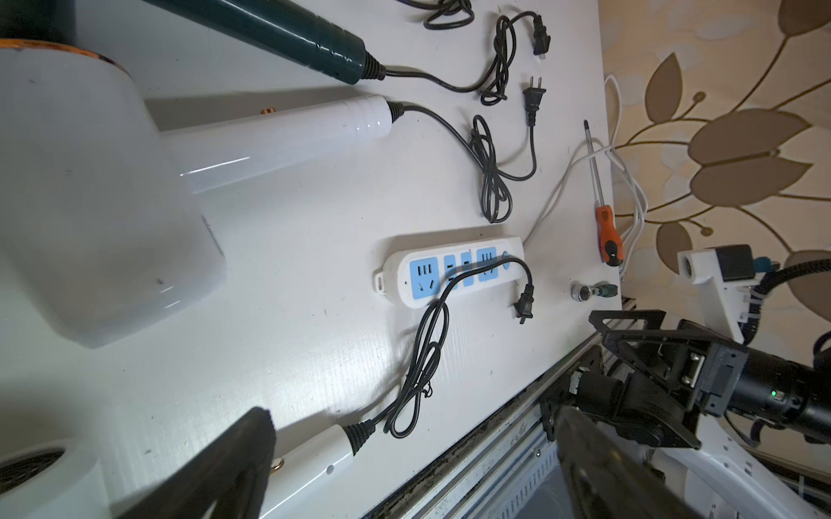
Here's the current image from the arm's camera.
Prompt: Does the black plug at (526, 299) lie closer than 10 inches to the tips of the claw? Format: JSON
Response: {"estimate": false}

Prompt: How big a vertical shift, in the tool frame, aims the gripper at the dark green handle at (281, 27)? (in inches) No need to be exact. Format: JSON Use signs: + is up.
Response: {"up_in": 5}

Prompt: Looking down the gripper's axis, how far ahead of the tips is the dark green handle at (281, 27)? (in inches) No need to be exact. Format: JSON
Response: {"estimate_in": 7}

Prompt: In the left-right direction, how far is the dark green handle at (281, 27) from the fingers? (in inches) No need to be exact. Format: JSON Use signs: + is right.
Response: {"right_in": -4}

